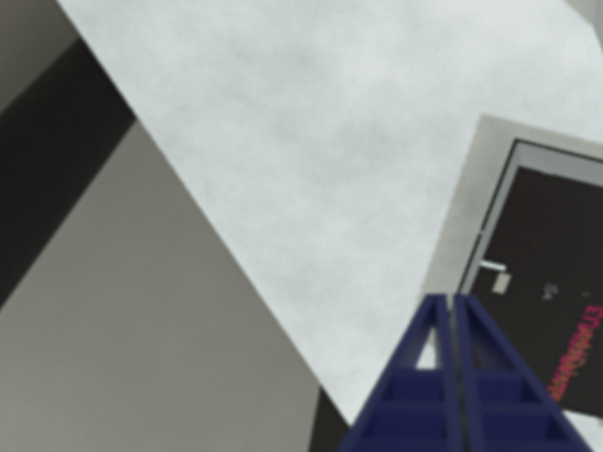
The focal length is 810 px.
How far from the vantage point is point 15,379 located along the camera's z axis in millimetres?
705

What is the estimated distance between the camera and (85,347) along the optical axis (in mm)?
793

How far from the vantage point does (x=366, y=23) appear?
387 mm

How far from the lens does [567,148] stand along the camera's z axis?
0.41 m

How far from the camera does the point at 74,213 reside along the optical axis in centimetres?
84.5

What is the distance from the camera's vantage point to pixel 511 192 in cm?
39.2

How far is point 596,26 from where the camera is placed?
0.36 meters

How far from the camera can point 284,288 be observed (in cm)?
48.7

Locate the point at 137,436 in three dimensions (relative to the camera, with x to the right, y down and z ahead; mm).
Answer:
(-160, 207, 815)

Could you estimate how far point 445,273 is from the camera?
0.46 m
